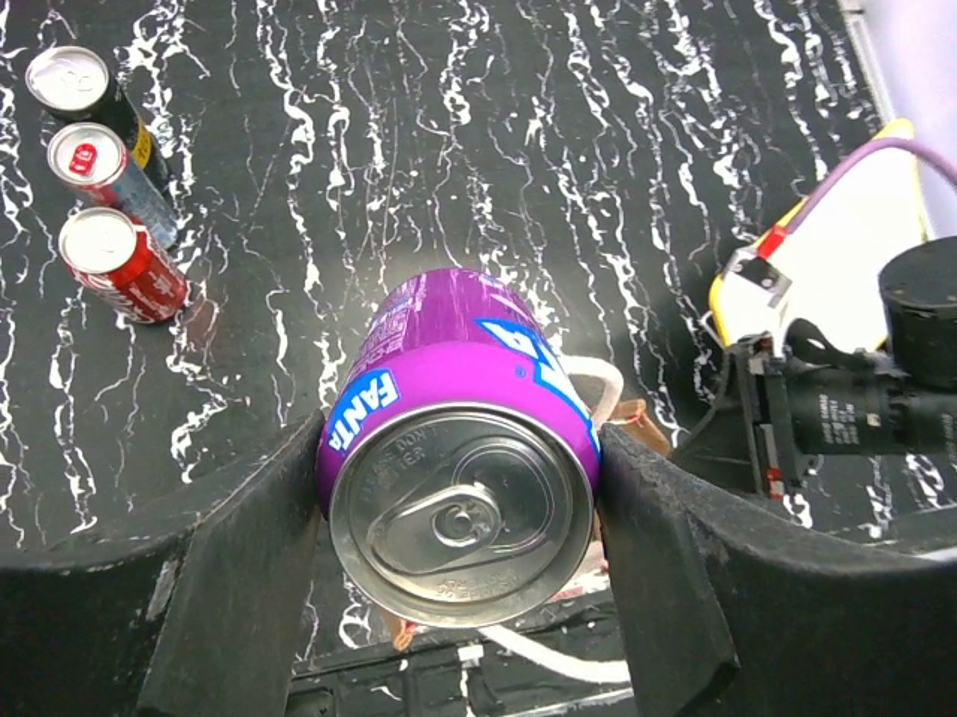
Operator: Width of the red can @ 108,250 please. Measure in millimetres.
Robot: 60 millimetres
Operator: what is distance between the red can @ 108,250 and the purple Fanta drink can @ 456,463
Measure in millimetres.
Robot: 429 millimetres
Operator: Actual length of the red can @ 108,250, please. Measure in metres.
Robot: 0.115 metres
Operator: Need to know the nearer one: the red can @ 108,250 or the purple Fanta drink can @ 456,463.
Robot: the purple Fanta drink can
